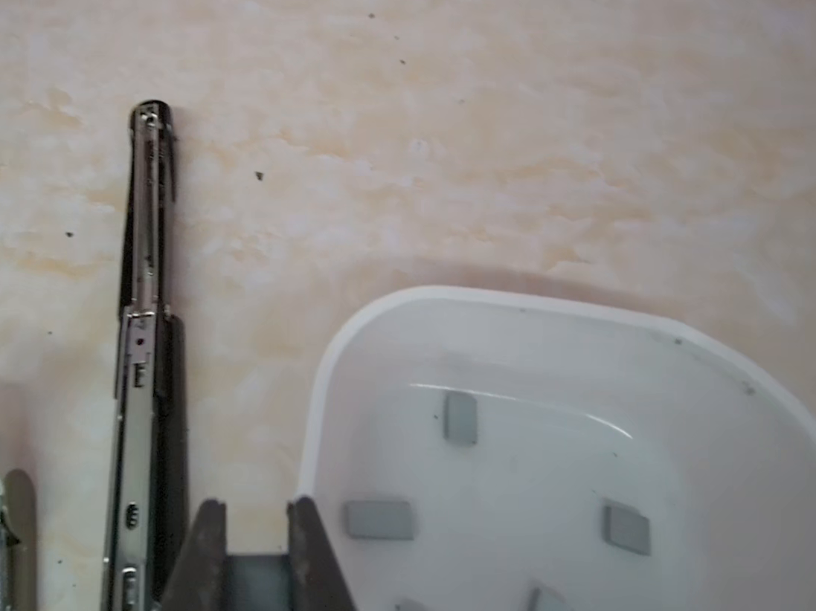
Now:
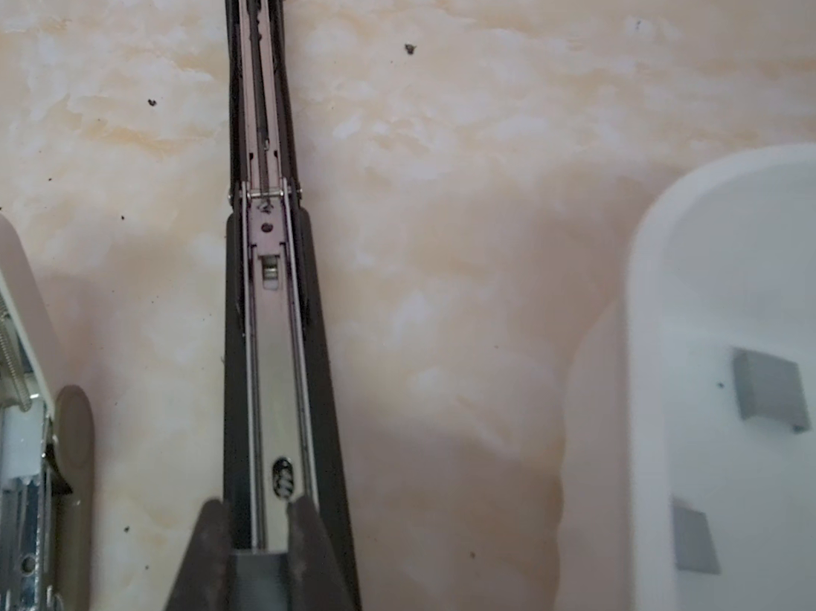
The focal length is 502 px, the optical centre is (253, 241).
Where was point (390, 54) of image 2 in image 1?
[246, 181]
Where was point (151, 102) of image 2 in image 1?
[68, 234]
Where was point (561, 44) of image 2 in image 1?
[365, 164]
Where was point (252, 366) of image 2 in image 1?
[129, 445]
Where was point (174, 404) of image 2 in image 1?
[90, 471]
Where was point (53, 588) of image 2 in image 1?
[11, 607]
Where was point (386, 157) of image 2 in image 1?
[238, 267]
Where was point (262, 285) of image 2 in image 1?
[133, 384]
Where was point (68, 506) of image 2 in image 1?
[18, 552]
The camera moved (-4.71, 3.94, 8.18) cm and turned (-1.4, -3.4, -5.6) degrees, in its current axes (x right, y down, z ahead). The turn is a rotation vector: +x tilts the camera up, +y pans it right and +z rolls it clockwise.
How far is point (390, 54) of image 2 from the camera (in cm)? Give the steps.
Same point in image 1: (246, 181)
Lens distortion: small, but non-square pixels can throw off triangulation
Estimated depth: about 23.6 cm
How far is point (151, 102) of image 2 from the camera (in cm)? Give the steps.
Same point in image 1: (68, 234)
Lens distortion: small, but non-square pixels can throw off triangulation
Estimated depth: about 23.7 cm
